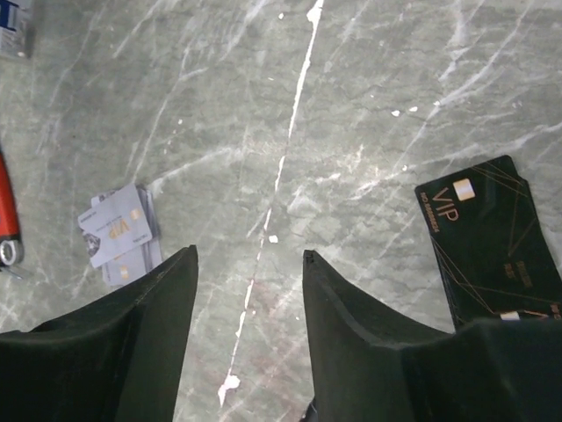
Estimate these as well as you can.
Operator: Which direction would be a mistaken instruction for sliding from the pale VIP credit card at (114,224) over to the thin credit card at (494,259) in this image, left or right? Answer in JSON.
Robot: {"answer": "left"}
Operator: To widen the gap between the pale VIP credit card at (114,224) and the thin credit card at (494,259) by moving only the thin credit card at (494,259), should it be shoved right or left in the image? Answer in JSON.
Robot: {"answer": "right"}
